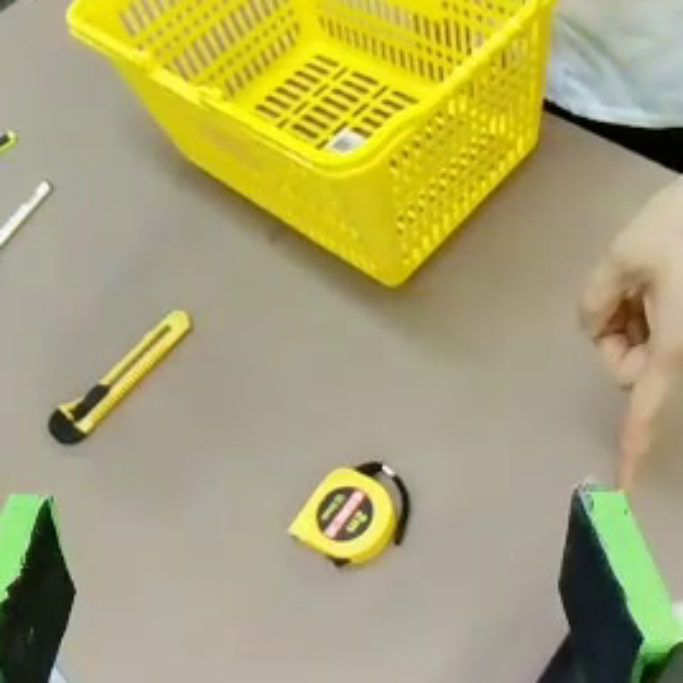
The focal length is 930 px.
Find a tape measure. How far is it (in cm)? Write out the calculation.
Pixel: (360, 508)
Opposite edges: (319, 485), (399, 545)
Size in the image = sqrt((399 - 319)**2 + (545 - 485)**2) = 100 px
True size ~ 6.7 cm
Distance = focal length * true size / size in the image = 930 * 6.7 / 100 = 62.3 cm
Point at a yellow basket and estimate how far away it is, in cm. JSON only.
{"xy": [337, 49], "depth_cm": 90.1}
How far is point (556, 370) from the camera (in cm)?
63.5
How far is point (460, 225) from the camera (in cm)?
73.8
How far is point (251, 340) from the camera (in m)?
0.723
